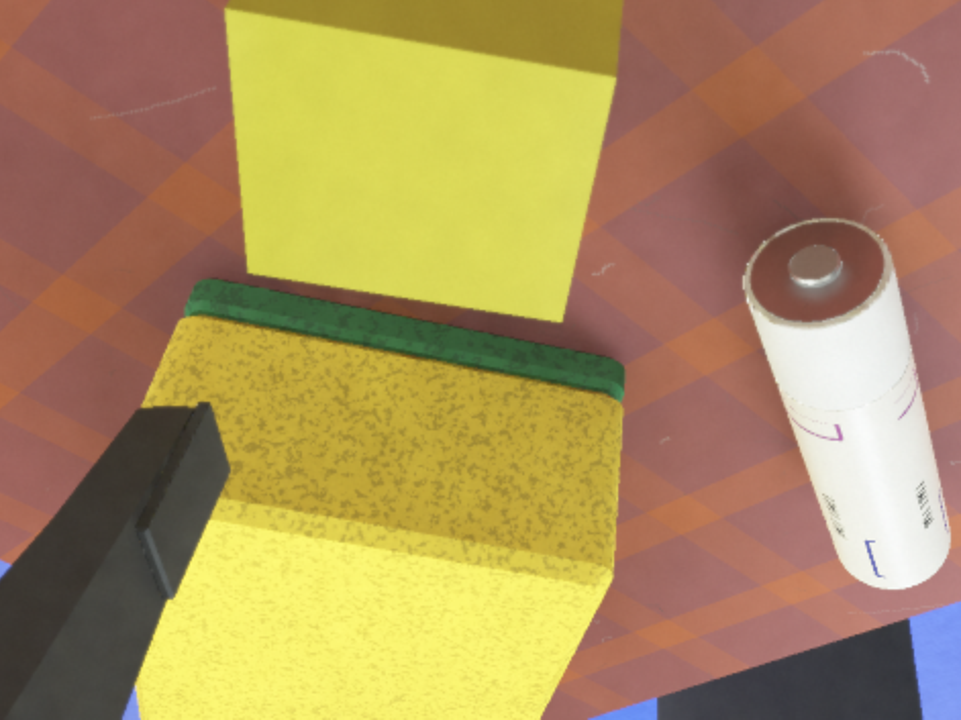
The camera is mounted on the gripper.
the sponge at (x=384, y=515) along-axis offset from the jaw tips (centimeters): 0.7
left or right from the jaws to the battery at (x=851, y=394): right
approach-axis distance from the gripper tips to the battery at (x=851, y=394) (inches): 0.7
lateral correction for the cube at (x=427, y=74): left
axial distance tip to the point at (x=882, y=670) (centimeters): 13.1
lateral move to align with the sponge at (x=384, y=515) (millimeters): left 34
